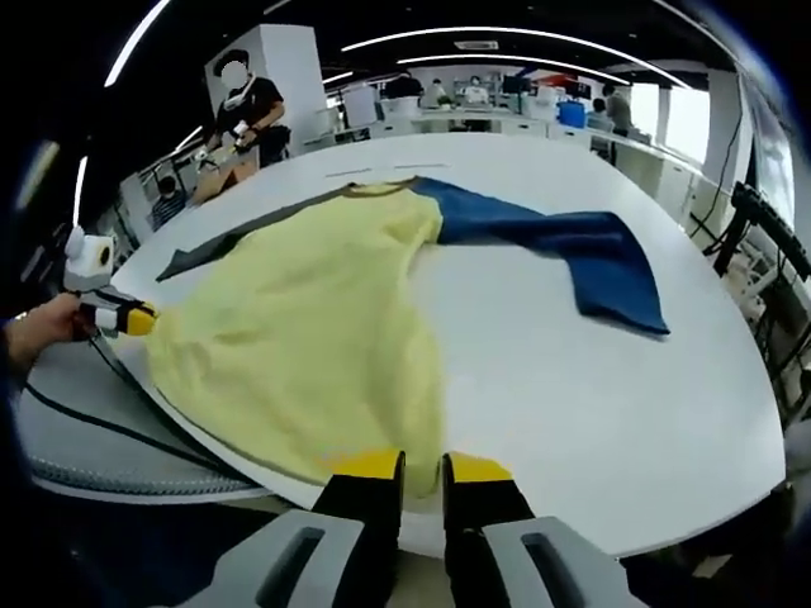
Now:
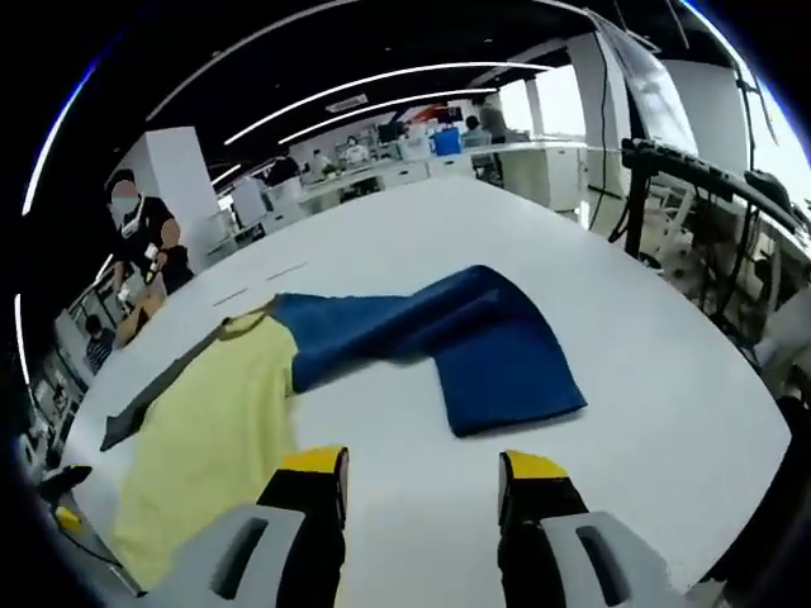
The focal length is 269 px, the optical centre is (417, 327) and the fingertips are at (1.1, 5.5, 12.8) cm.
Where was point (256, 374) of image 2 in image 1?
[390, 225]
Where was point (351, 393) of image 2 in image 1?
[492, 258]
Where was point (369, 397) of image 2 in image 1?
[509, 265]
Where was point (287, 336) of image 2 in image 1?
[430, 204]
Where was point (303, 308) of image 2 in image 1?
[446, 191]
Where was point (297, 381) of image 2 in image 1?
[439, 236]
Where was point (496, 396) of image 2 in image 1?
[611, 300]
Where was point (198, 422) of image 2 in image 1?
[310, 251]
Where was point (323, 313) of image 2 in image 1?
[467, 199]
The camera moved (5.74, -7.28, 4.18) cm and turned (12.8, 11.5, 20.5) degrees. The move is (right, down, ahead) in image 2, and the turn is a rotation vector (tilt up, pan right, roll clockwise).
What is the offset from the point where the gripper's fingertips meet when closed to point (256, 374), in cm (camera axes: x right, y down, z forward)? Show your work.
Match in image 1: (390, 225)
Lens distortion: too large to triangulate
Depth ≈ 24.3 cm
Right of the camera ≈ -16.8 cm
Down from the camera ≈ 5.0 cm
From the fingertips = (right, down, depth) − fingertips = (-16.8, 5.0, 24.3) − (1.1, 5.5, 12.8) = (-17.9, -0.5, 11.5) cm
Would closing now pinch that exact spot? no
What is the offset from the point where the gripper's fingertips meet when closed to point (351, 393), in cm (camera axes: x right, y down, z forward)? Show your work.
Match in image 1: (492, 258)
Lens distortion: too large to triangulate
Depth ≈ 20.4 cm
Right of the camera ≈ -5.2 cm
Down from the camera ≈ 5.2 cm
From the fingertips = (right, down, depth) − fingertips = (-5.2, 5.2, 20.4) − (1.1, 5.5, 12.8) = (-6.3, -0.3, 7.6) cm
Would closing now pinch that exact spot? no
